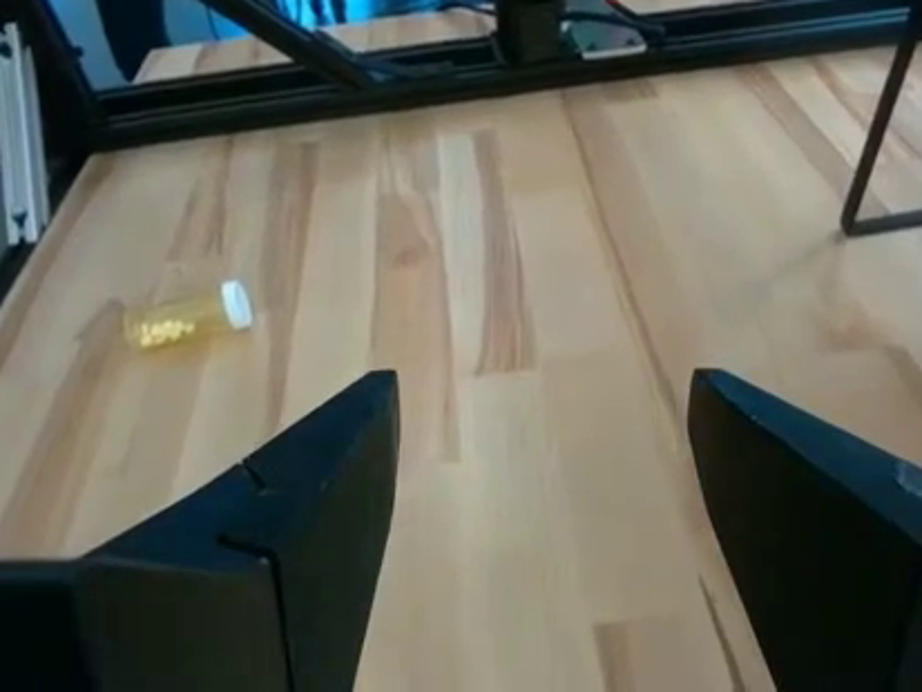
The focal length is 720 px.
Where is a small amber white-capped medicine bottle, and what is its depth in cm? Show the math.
Pixel: (208, 313)
Edge pixels: (122, 329), (249, 302)
Apparent span = √((249 - 122)² + (329 - 302)²) = 130 px
True span ≈ 7.4 cm
Depth = focal length × true span / apparent span = 720 × 7.4 / 130 = 41.0 cm
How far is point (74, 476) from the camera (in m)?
0.339
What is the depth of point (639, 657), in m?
0.258
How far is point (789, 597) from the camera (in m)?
0.083
